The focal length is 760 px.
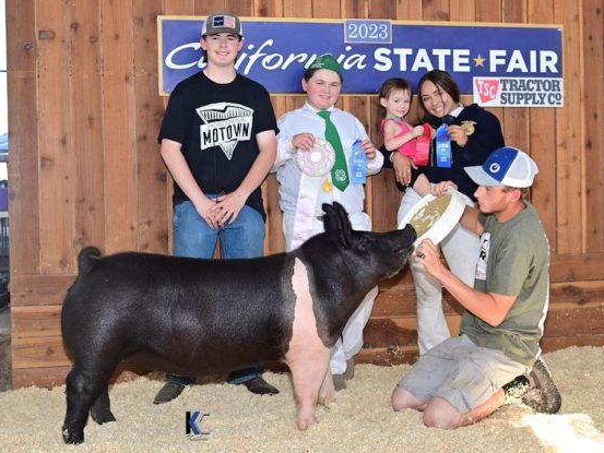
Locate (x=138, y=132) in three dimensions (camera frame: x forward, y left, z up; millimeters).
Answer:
(4517, 970, 556)

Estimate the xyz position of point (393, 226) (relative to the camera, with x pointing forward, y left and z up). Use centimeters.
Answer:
(487, -59, 0)

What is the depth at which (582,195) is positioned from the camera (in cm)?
508

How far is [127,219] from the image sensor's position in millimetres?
4535

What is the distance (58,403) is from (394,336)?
2053 mm

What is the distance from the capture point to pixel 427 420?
133 inches

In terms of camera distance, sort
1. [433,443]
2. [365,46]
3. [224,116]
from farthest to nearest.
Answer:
[365,46]
[224,116]
[433,443]

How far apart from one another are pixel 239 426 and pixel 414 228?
123cm

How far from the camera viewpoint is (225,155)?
4.04 metres

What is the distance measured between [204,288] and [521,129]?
2.69m

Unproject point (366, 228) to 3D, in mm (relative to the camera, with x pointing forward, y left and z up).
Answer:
(4314, -367, -12)

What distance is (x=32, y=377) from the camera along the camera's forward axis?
4.48m

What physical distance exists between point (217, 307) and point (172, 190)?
1495 millimetres

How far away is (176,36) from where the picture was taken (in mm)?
4508

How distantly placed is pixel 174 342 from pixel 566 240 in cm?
299

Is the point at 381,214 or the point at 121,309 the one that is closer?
the point at 121,309

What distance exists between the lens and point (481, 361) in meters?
3.50

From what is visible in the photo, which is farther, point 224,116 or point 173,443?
point 224,116

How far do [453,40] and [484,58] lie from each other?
0.23m

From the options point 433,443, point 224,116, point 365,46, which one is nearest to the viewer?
point 433,443

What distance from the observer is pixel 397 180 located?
15.4 feet

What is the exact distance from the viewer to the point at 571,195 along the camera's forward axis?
5065mm
